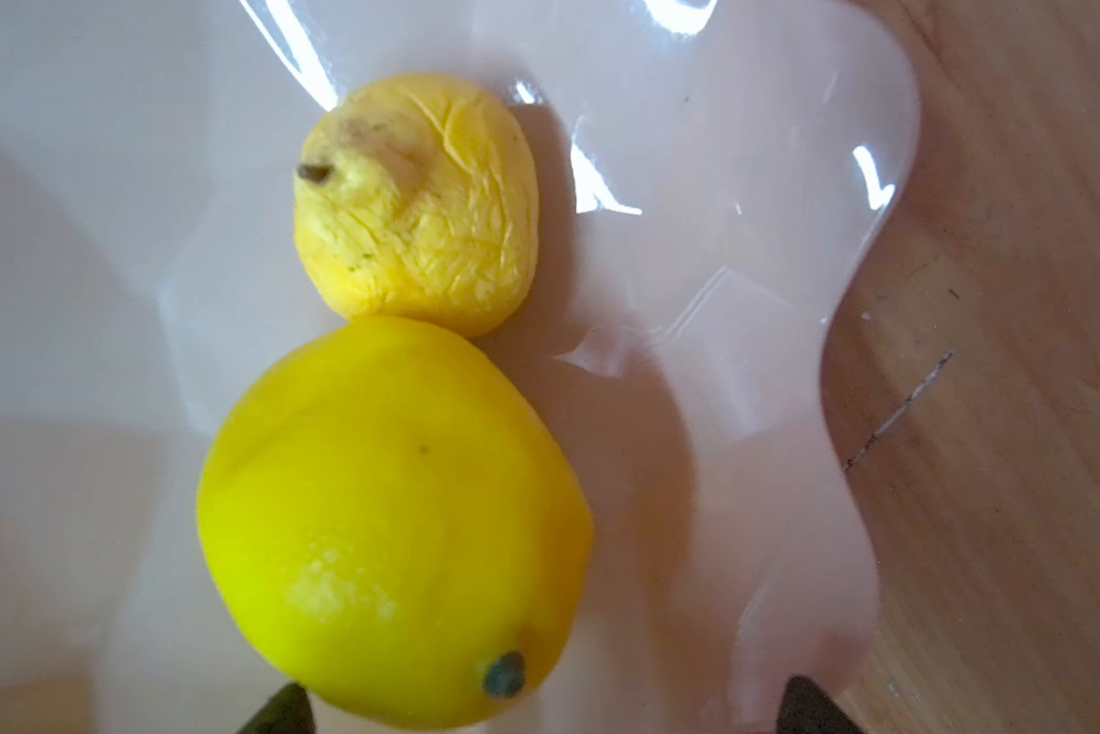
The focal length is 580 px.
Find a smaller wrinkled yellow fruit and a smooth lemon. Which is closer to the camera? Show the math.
Smaller wrinkled yellow fruit: pixel (419, 204), depth ~ 10.8 cm
Smooth lemon: pixel (392, 521), depth ~ 8.5 cm
Depths: 8.5 < 10.8
Closer to the camera: smooth lemon
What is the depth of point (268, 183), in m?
0.152
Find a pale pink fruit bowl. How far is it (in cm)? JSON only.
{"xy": [7, 145], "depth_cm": 13.8}
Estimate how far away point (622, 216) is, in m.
0.144
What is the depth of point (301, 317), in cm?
15.0
